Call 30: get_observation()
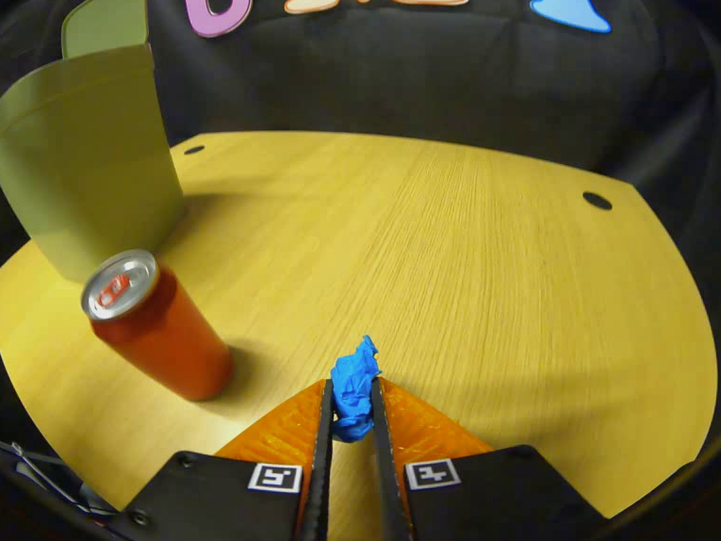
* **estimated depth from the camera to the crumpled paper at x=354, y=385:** 13.6 cm.
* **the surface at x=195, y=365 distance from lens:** 16.1 cm.
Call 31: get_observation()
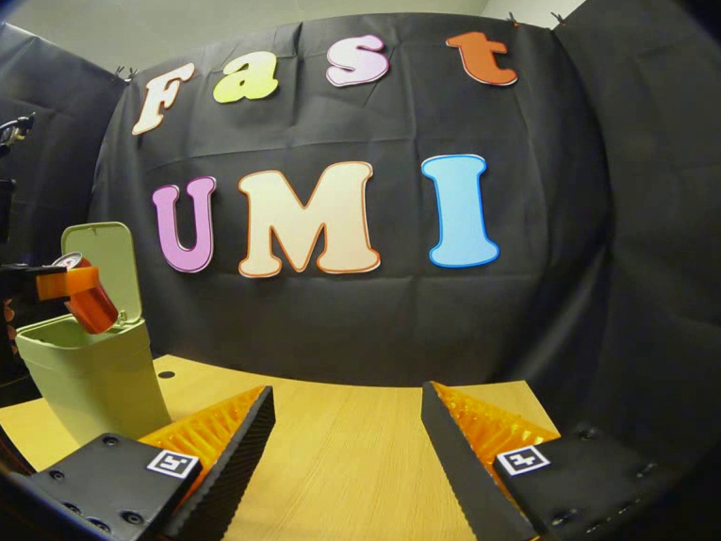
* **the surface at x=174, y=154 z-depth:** 77.8 cm.
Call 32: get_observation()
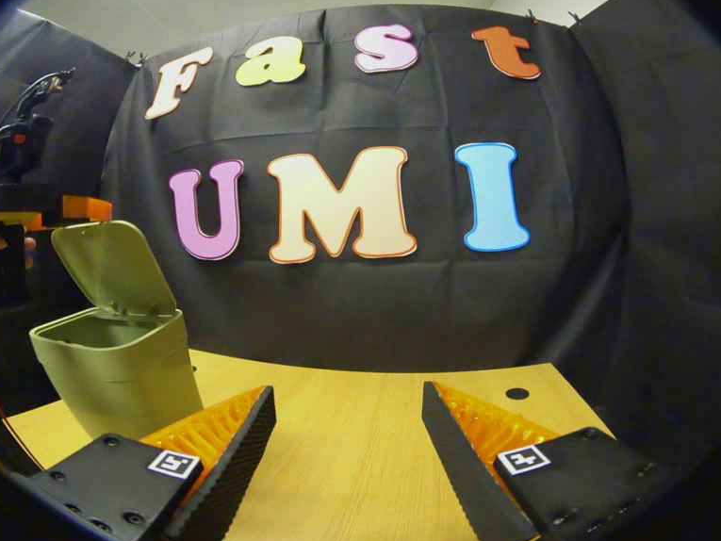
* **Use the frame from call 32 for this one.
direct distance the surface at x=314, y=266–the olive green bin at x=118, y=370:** 54.8 cm.
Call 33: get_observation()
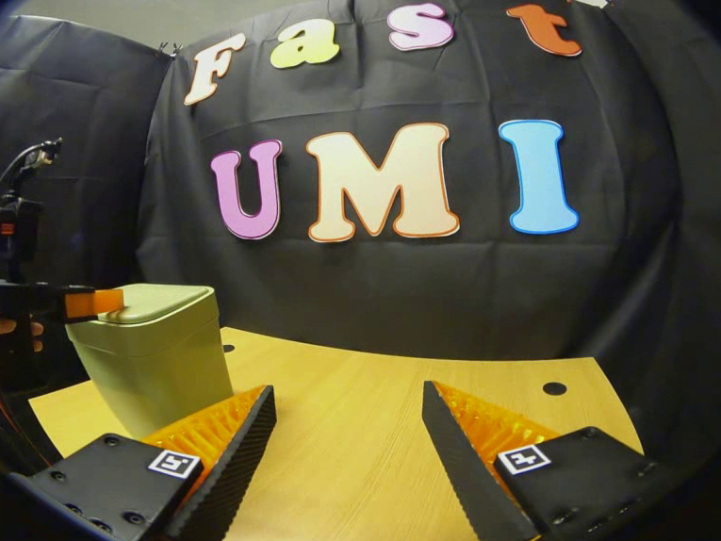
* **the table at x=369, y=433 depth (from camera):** 44.1 cm.
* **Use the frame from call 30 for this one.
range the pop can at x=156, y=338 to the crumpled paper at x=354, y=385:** 10.8 cm.
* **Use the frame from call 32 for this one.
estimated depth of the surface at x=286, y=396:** 59.9 cm.
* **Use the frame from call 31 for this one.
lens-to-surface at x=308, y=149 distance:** 73.1 cm.
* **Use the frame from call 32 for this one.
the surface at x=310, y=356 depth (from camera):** 77.8 cm.
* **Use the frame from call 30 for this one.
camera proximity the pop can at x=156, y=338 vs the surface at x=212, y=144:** The pop can at x=156, y=338.
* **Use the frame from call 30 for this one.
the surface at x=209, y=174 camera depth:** 46.3 cm.
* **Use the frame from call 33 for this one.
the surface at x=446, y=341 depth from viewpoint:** 70.6 cm.
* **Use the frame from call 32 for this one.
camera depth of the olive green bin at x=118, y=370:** 23.7 cm.
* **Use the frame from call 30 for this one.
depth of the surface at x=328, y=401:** 12.2 cm.
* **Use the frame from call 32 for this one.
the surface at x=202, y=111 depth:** 74.2 cm.
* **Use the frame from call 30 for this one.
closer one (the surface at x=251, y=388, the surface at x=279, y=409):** The surface at x=279, y=409.
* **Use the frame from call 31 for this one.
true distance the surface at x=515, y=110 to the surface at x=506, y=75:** 15.9 cm.
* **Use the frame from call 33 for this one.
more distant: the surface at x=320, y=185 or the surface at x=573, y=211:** The surface at x=320, y=185.
